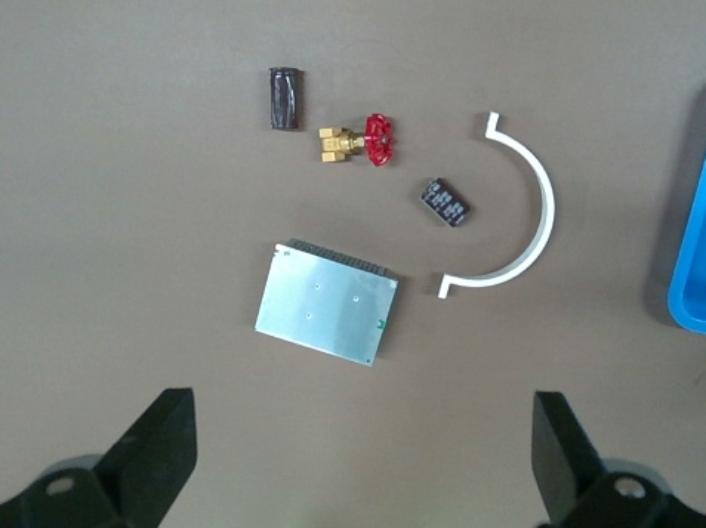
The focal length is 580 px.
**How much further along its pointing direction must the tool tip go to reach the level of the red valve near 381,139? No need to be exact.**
0.41 metres from the fingertips.

